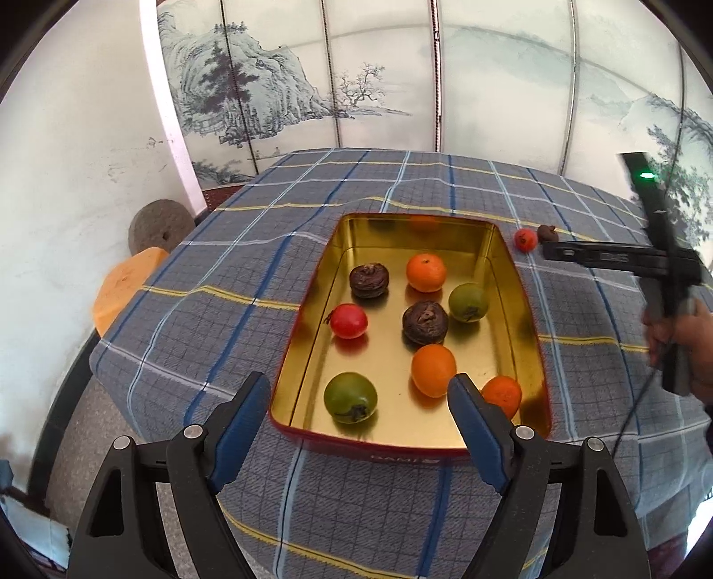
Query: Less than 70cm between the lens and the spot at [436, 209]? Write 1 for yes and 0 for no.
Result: 1
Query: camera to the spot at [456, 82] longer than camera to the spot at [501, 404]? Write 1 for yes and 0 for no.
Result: 1
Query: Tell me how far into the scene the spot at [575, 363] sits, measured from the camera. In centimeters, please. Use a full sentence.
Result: Measured from the camera, the spot at [575, 363] is 19.4cm away.
